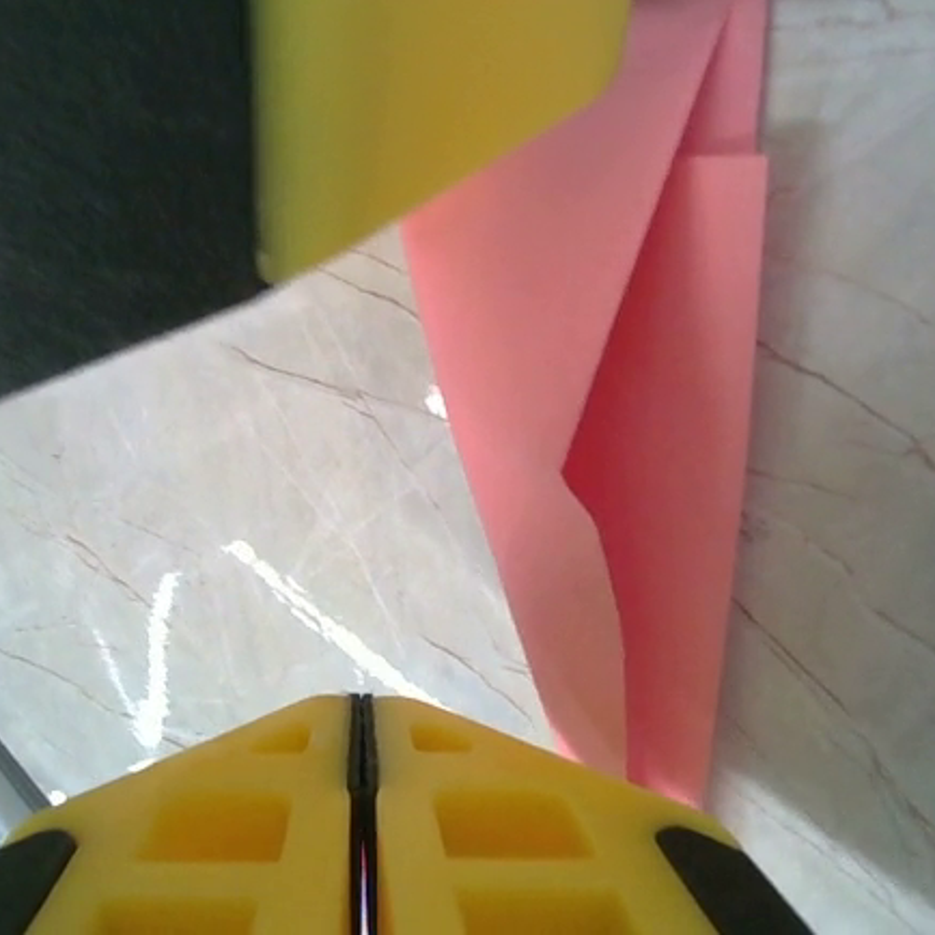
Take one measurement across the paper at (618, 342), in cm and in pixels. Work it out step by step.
True span ≈ 3.7 cm
Edges: (426, 330), (753, 352)
Span in the image = √((753 − 426)² + (352 − 330)²) = 328 px
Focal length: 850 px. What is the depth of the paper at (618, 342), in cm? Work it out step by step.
Distance = focal length × true span / span in the image = 850 × 3.7 / 328 = 9.6 cm
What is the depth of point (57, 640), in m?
0.201
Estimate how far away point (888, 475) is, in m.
0.076
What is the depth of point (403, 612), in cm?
12.2
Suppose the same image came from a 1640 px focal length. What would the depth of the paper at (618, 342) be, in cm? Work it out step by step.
Distance = focal length × true span / span in the image = 1640 × 3.7 / 328 = 18.5 cm
